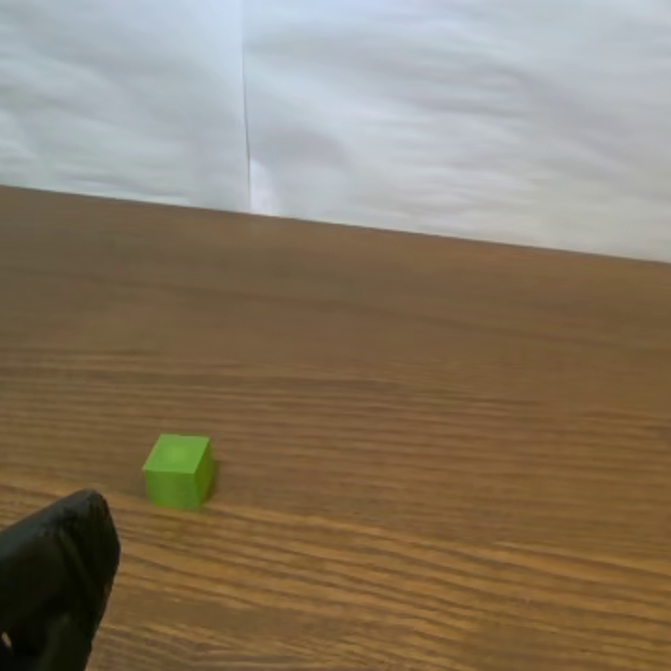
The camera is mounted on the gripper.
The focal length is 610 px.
the green cube located at (179, 466) est. width (cm):
3.5
the green cube located at (179, 466) depth value (cm):
30.8
